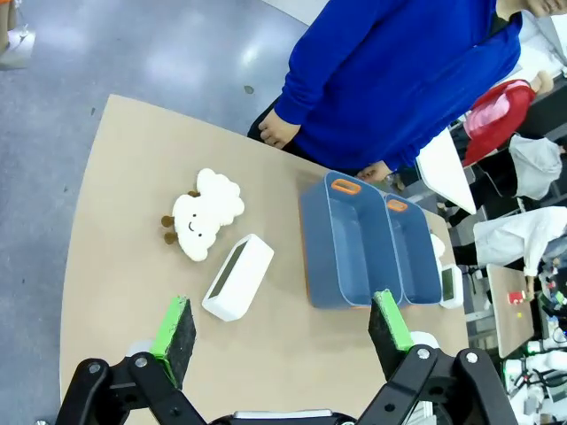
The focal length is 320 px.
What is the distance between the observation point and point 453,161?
4.990 feet

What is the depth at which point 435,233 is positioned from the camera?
1.066m

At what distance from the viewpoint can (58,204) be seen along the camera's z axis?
1.131 m

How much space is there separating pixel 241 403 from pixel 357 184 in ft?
1.689

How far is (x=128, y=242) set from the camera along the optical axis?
0.450m

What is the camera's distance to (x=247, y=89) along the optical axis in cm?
208.6

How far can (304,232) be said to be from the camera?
0.663 m

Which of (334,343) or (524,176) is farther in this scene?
(524,176)

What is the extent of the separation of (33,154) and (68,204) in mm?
309

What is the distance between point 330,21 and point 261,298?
0.524 metres

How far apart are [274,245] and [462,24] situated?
573 mm

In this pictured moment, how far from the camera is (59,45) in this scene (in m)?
1.319

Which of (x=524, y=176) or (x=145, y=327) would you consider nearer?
(x=145, y=327)

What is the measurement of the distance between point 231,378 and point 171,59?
191.4 cm

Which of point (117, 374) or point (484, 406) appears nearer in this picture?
point (484, 406)

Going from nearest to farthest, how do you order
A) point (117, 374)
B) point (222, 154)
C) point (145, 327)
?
point (117, 374) → point (145, 327) → point (222, 154)

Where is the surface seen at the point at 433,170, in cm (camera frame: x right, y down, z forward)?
(65.3, -20.3, 128.2)

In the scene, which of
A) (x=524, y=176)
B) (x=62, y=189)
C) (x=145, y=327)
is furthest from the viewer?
(x=524, y=176)

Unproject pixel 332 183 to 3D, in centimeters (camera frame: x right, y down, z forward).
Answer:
(10.9, -7.4, 69.8)

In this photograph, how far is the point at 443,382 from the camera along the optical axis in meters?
0.088

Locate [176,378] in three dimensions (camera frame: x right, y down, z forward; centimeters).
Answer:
(-4.0, 6.1, 10.6)

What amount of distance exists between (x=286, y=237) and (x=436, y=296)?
45.3 cm

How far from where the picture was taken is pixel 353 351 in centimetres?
63.4
